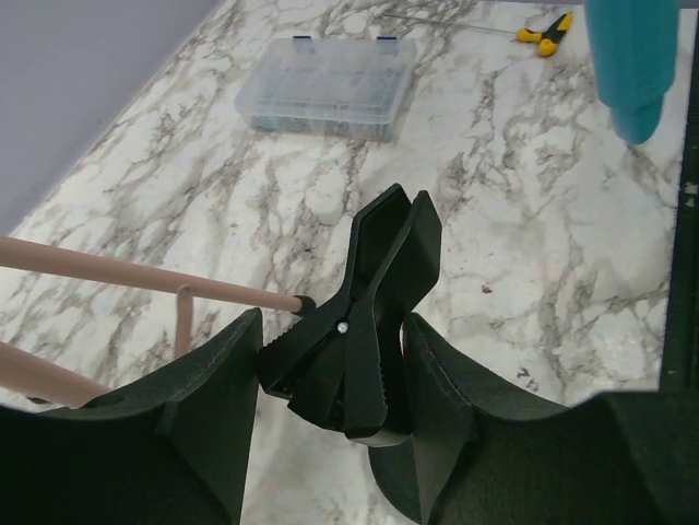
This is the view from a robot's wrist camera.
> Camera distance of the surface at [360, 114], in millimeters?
Approx. 482 mm.
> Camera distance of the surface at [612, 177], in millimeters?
Approx. 420 mm.
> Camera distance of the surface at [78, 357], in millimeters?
Approx. 426 mm.
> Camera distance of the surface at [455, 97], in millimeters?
Approx. 518 mm.
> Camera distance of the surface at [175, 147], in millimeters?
Approx. 569 mm.
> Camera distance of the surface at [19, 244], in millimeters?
Approx. 189 mm.
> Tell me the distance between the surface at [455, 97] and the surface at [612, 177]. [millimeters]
Approx. 201 mm.
